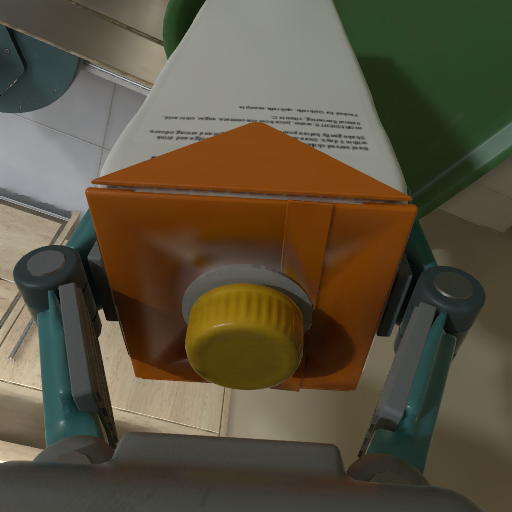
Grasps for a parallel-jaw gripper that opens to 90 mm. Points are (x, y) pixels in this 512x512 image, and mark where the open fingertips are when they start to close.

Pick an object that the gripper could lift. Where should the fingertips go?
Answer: [[246, 209], [252, 392]]

